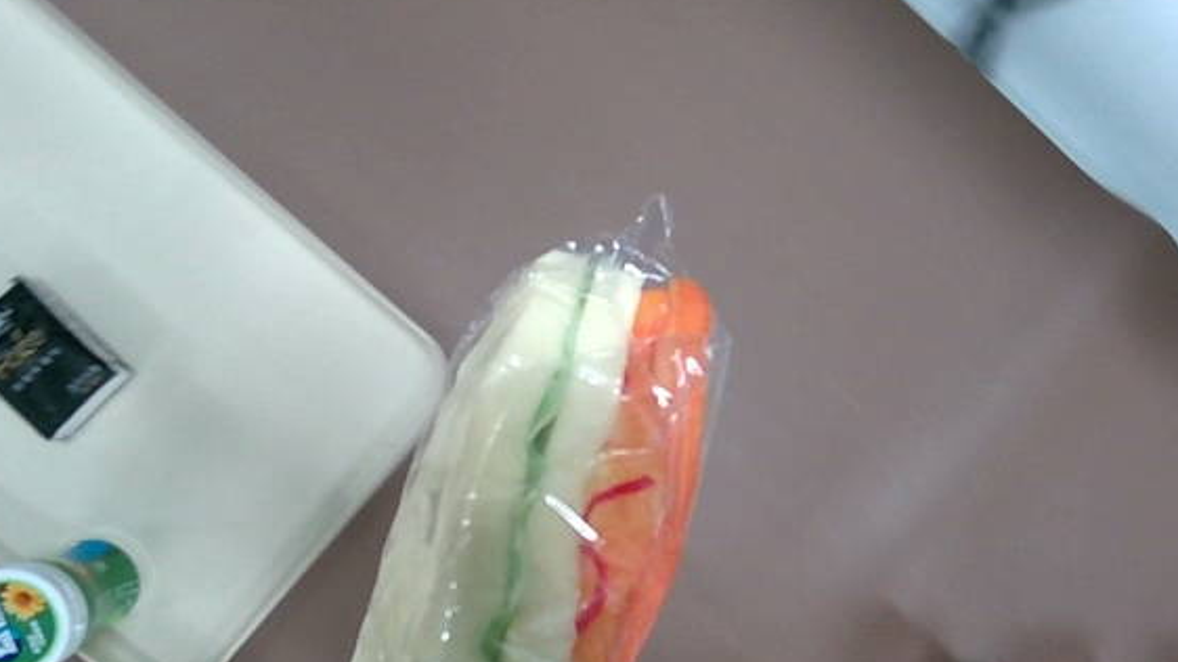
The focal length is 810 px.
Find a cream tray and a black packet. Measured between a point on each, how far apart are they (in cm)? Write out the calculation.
Cream tray: at (229, 461), depth ≈ 46.1 cm
Black packet: at (38, 361), depth ≈ 42.2 cm
Offset across the image ≈ 10.2 cm
Depth offset = 46.1 − 42.2 = 3.9 cm
Straight-line distance = √(offset across the image² + depth offset²) = √(10.2² + 3.9²) = 10.9 cm
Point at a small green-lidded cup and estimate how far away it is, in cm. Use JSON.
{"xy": [22, 627], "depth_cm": 37.7}
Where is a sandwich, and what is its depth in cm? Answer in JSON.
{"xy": [537, 564], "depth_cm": 14.1}
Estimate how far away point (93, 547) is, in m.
0.45
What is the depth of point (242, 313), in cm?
45.6
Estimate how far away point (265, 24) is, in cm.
44.9
